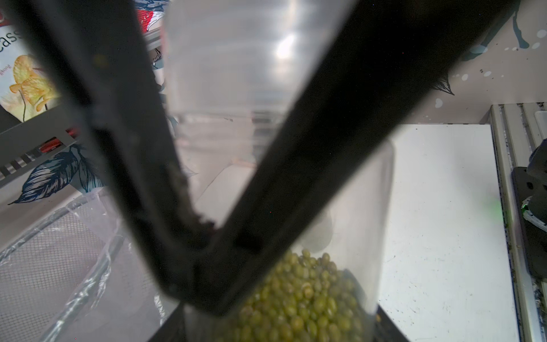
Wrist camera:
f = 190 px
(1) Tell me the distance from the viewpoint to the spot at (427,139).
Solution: 47.3 cm
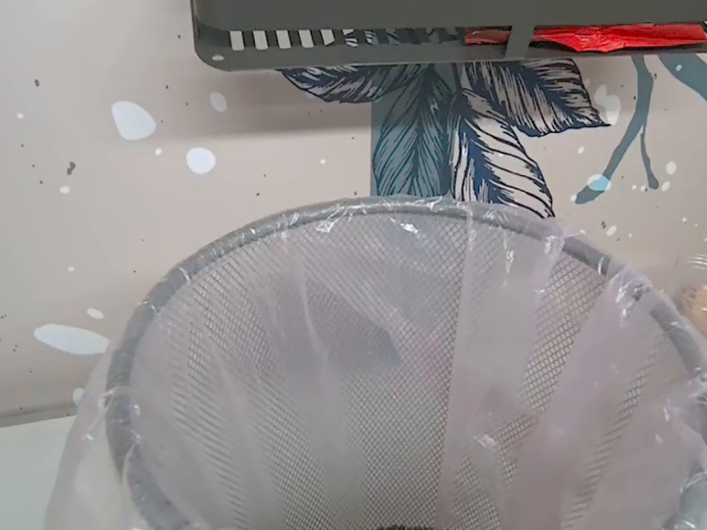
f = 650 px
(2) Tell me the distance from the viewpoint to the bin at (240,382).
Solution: 34.4 cm
